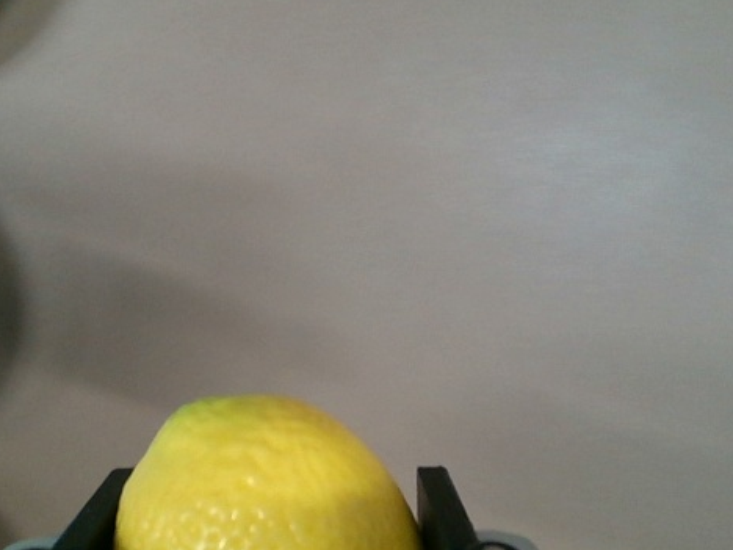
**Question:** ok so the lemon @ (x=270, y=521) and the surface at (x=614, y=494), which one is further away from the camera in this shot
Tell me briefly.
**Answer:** I think the surface at (x=614, y=494).

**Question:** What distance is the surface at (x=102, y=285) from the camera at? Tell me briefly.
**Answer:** About 33.7 cm from the camera.

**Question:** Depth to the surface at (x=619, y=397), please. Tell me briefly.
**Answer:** The depth is 36.4 cm.

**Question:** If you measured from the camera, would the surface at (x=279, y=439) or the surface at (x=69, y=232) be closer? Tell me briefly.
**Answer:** The surface at (x=279, y=439) is nearer the lens.

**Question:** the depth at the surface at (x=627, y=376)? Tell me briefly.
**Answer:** About 36.2 cm from the camera.

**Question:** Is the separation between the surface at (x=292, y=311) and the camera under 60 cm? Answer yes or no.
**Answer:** yes

